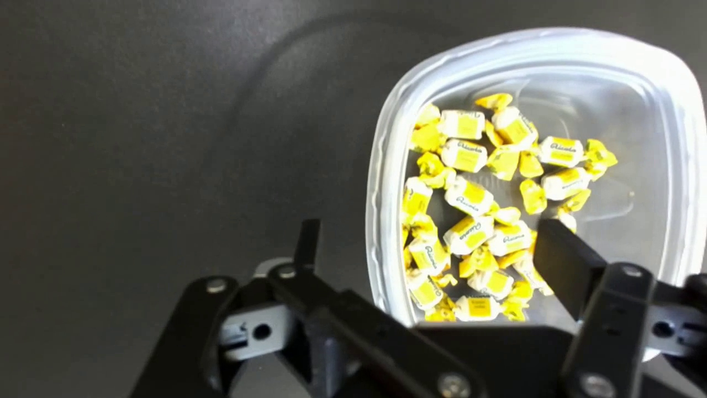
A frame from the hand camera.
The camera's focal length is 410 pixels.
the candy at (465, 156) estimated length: 2.5 centimetres
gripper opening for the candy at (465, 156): 1.5 centimetres
